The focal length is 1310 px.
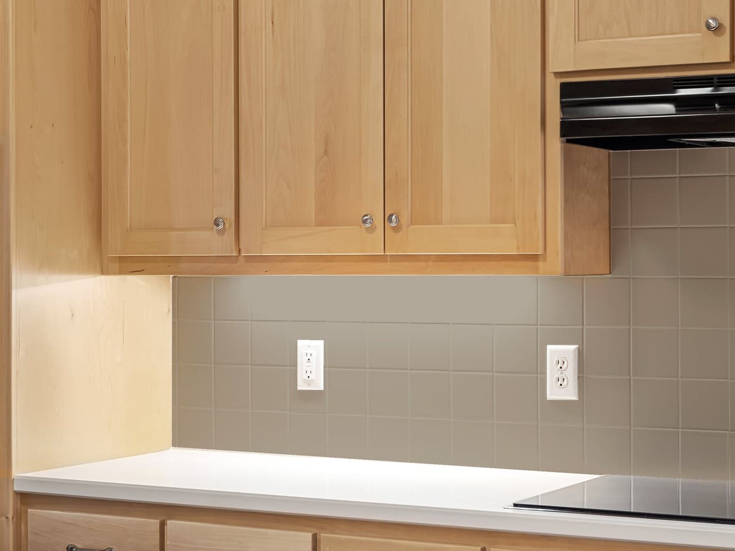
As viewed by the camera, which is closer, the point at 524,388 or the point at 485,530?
the point at 485,530

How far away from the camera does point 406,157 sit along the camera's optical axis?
283 cm

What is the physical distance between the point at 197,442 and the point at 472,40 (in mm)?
1354

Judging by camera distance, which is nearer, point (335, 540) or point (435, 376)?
point (335, 540)

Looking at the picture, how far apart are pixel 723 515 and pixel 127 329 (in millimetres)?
1617

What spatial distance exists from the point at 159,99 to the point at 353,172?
0.55 m

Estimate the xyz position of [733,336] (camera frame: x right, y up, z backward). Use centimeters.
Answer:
(80, -13, -286)

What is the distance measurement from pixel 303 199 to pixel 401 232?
26cm

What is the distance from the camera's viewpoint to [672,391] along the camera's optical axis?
2.91 metres

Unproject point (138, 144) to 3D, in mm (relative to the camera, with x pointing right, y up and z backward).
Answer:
(-550, 316, -3129)

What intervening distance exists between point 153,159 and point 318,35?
0.51 meters

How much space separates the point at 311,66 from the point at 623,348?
0.95m

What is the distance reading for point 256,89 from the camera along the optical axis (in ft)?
9.82

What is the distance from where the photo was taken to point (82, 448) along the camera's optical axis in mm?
3166

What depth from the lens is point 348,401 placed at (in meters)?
3.27

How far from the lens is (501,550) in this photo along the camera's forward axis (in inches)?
97.5

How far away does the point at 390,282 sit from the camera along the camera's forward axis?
3.24m

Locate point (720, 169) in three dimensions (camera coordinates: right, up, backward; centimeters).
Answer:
(77, 23, -286)

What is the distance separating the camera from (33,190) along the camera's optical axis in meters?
3.02

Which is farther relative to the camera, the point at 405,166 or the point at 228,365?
the point at 228,365

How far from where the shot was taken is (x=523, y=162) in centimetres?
271
